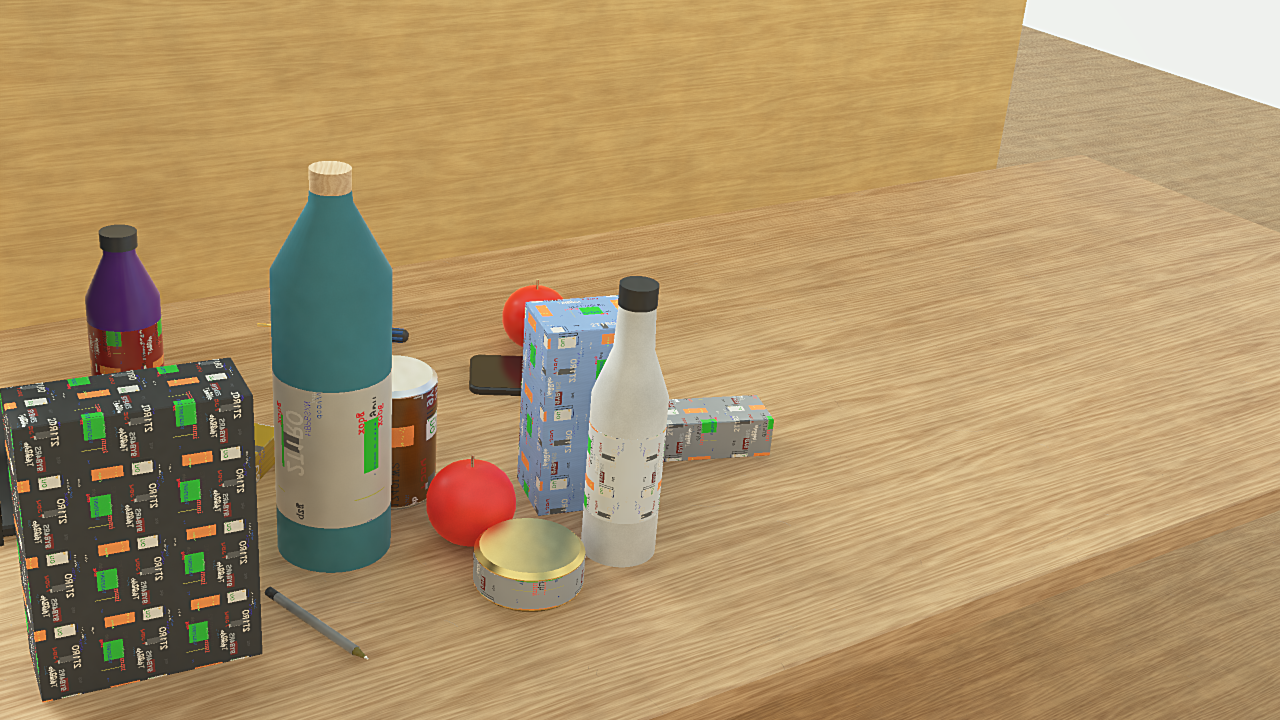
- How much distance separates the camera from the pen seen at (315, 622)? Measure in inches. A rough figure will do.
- 44 inches
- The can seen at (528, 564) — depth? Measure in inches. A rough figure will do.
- 45 inches
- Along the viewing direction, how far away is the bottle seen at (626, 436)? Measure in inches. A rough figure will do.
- 46 inches
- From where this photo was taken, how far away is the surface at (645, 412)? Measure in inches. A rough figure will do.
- 46 inches
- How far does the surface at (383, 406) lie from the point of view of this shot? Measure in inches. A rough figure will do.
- 45 inches
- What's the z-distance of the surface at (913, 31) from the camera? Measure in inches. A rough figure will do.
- 89 inches
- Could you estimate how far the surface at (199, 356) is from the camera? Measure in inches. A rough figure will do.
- 59 inches
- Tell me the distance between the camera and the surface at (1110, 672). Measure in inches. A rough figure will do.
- 92 inches
